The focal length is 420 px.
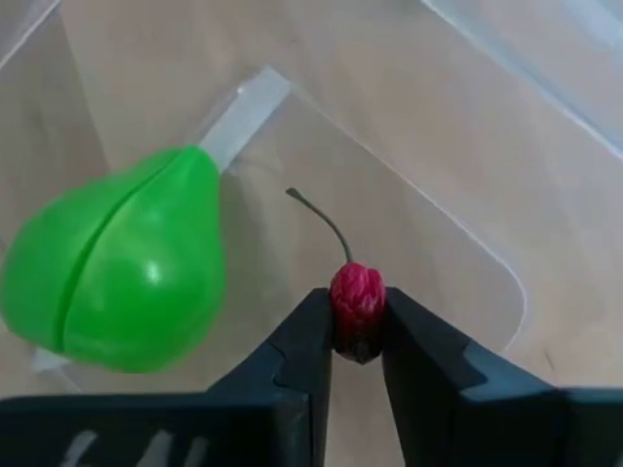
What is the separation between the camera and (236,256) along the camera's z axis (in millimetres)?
136

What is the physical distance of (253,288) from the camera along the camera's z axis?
0.136 meters

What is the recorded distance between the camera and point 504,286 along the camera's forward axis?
13.2 cm

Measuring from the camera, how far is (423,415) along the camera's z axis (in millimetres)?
72

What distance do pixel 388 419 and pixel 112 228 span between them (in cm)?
9.9

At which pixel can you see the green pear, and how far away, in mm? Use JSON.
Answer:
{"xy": [118, 278], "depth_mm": 85}

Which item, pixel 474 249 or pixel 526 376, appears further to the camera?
pixel 474 249

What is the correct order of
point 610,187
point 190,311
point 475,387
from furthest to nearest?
point 610,187
point 190,311
point 475,387

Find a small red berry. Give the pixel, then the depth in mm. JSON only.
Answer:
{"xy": [357, 301], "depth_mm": 96}

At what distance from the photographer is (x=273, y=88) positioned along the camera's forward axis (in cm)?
13.9

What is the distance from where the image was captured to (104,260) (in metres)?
0.084

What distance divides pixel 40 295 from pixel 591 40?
17.2 centimetres

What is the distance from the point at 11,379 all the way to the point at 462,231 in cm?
15.5

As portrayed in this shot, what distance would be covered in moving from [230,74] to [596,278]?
13.5cm

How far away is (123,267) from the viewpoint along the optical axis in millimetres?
85

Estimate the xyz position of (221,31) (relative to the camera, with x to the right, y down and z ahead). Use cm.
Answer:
(-3.0, -6.8, 14.1)

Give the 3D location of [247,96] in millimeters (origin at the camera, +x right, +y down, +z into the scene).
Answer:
(-21, -45, 140)

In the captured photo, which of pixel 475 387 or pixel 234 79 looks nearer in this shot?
pixel 475 387

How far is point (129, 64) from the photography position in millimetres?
142
